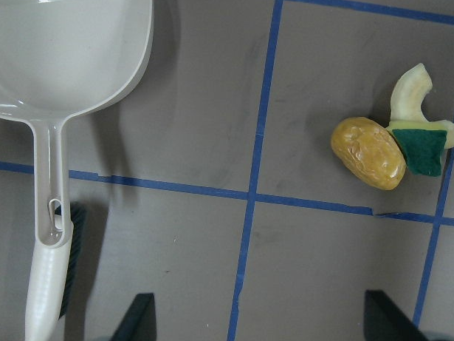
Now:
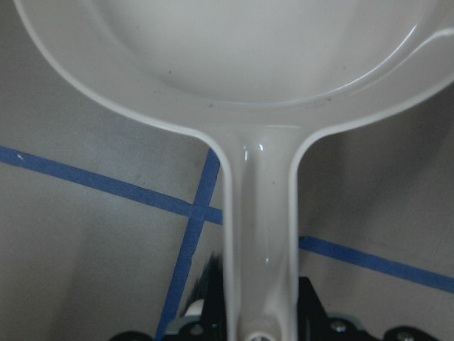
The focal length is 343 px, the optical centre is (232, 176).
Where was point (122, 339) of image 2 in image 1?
on the gripper
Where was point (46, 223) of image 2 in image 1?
out of view
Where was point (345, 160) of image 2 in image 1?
[119, 133]
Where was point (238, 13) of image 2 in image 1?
[50, 72]
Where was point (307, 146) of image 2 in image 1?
[65, 122]
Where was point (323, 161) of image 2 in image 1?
[108, 135]
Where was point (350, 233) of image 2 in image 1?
[131, 170]
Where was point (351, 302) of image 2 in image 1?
[142, 208]
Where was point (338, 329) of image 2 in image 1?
on the gripper
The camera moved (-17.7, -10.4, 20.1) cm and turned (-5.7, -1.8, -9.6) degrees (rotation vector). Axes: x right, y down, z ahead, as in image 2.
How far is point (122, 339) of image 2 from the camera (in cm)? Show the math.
Same point in image 1: it moves with the camera, so can't triangulate
Estimated depth ≈ 10.5 cm
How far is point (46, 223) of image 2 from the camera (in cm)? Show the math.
Same point in image 1: out of view, so can't triangulate
Estimated depth ≈ 22.3 cm
